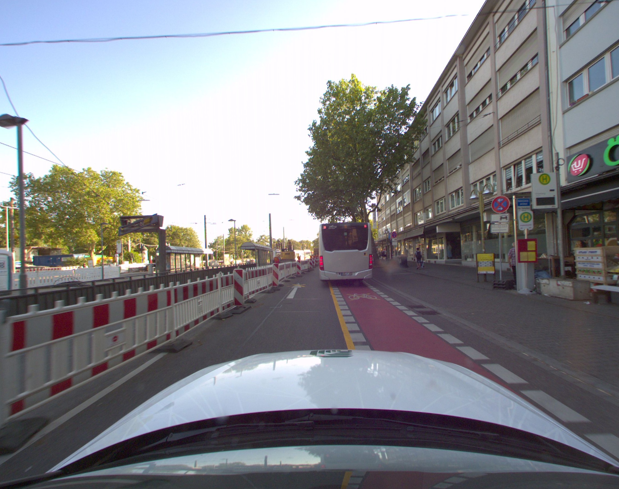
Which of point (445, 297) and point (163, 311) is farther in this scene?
point (445, 297)

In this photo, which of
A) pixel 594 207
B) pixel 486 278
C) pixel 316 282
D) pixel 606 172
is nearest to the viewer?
pixel 606 172

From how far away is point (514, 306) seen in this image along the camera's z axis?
6398 millimetres

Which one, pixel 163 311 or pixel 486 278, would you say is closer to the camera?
pixel 163 311

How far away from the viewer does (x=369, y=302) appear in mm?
8113

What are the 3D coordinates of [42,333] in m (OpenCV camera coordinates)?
(-2.56, 0.84, 2.65)

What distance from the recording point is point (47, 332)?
2686 millimetres

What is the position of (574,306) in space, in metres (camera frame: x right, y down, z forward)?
(6.46, 1.47, 5.76)

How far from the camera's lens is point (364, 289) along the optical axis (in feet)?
35.9

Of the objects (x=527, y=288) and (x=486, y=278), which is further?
(x=486, y=278)

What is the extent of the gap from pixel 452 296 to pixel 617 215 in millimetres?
6449

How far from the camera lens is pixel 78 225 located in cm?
4313

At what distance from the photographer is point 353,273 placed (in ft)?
38.1

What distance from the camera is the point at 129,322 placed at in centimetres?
366

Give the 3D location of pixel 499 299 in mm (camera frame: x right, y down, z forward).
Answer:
(5810, 1643, 7378)

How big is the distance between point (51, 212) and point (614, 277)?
56.2 m

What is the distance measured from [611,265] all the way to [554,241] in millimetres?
3257

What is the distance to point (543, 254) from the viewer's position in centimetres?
1002

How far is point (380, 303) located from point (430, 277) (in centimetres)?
762

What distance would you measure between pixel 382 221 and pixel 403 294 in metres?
41.5

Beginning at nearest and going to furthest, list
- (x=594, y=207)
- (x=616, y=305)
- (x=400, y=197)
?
(x=616, y=305) < (x=594, y=207) < (x=400, y=197)

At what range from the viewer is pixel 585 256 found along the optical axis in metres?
8.44

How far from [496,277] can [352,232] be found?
718cm
